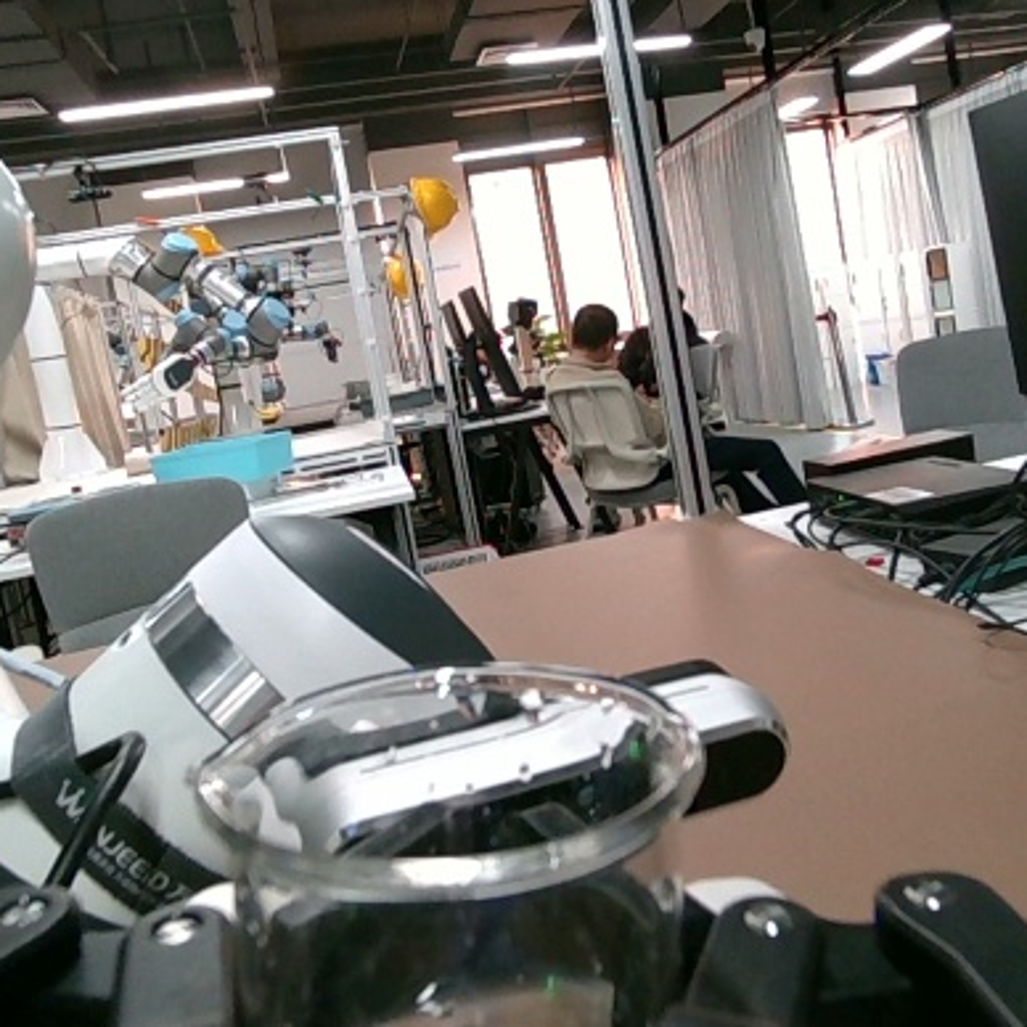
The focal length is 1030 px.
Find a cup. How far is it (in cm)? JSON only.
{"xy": [451, 835], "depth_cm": 12.7}
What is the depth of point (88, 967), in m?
0.104
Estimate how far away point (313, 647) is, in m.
0.261
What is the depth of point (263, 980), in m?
0.108
